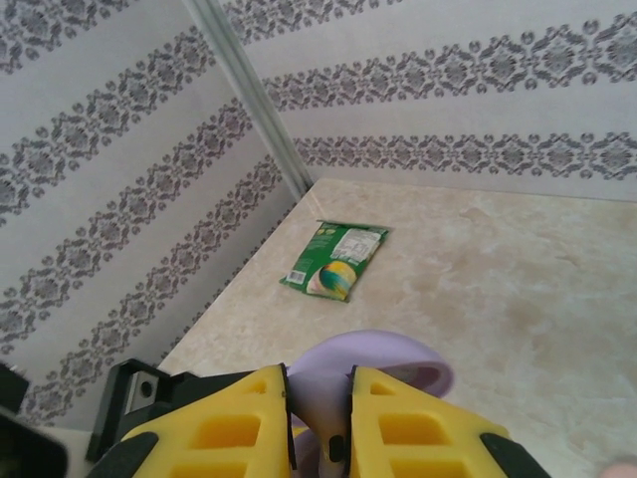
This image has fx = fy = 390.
How far is it from the spot at pixel (196, 80) over to the spot at pixel (112, 185) (cm)?
approximately 23.5cm
From where this photo was taken, how far away is the spot at pixel (121, 390) (cm)?
approximately 15.2cm
How much further from the camera does the spot at pixel (112, 185) appear to be than the spot at pixel (627, 204) (cm)?
approximately 10.6cm
